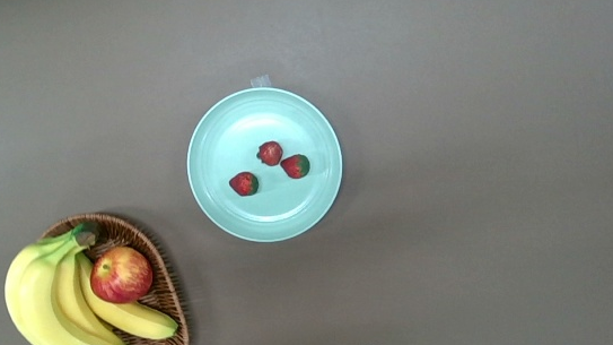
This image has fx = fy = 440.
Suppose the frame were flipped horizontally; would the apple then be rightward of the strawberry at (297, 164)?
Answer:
yes
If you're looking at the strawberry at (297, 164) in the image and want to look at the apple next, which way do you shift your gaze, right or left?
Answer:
left
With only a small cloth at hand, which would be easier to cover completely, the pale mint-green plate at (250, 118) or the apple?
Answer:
the apple
